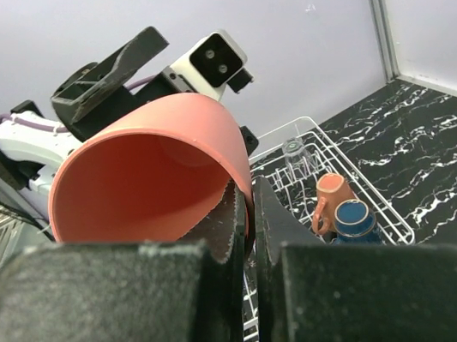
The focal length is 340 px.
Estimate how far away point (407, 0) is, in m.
0.814
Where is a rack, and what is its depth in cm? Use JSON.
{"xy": [294, 183], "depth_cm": 75.2}
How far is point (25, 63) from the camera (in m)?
0.682
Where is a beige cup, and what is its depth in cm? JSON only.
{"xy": [333, 191], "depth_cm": 53.3}
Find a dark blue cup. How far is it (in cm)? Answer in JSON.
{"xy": [357, 226], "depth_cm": 47.7}
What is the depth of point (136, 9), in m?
0.712
